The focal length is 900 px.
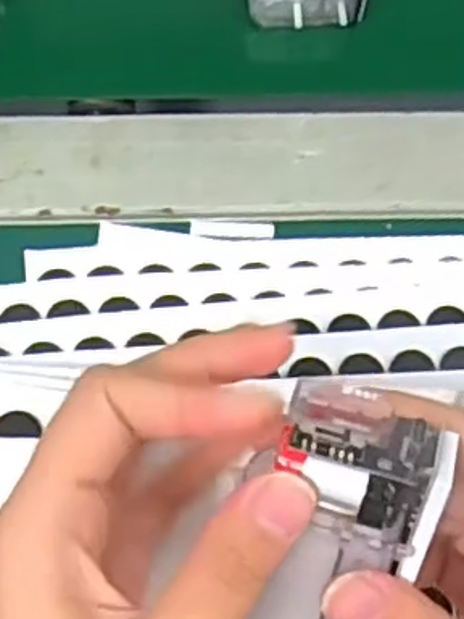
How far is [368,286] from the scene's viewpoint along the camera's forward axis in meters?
0.307

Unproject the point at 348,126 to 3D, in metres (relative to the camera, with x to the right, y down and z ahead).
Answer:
(0.042, -0.065, 0.333)

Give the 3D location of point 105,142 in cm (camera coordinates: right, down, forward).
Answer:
(-4.4, -5.8, 32.4)

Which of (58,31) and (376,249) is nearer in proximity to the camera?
(376,249)

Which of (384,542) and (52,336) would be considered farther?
(52,336)

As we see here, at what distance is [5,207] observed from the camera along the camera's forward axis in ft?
1.034

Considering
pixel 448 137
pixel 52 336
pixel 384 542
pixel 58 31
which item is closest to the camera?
pixel 384 542

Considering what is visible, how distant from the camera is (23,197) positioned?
317mm

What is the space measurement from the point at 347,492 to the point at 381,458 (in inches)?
0.40

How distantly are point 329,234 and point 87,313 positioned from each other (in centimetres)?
8.8

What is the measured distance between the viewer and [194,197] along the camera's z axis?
0.321 meters

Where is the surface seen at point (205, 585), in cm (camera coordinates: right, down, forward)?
(-0.5, 5.7, 18.0)

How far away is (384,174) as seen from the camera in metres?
0.327

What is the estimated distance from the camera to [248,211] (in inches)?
12.63

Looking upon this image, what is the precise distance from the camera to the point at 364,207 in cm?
32.4

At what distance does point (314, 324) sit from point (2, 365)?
0.102 m

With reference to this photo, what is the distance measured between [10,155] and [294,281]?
0.355 feet

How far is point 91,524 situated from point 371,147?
0.190 metres

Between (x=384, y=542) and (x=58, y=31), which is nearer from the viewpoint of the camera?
(x=384, y=542)

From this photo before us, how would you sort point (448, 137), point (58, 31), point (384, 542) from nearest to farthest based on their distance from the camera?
point (384, 542), point (448, 137), point (58, 31)

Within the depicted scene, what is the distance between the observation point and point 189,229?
31.4 centimetres

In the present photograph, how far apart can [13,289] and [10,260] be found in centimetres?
1.1

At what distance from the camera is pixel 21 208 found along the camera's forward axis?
316mm
